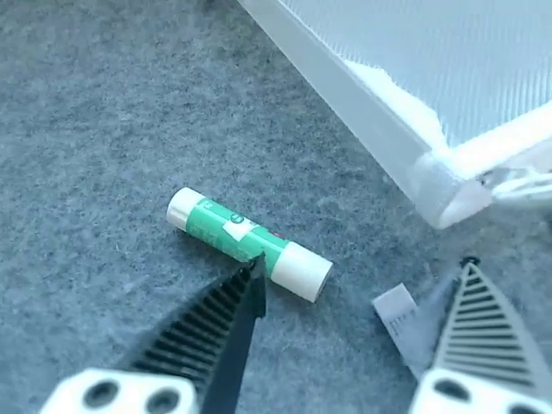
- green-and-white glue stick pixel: (x=248, y=244)
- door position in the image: no door visible
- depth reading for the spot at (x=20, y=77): 25.0 cm
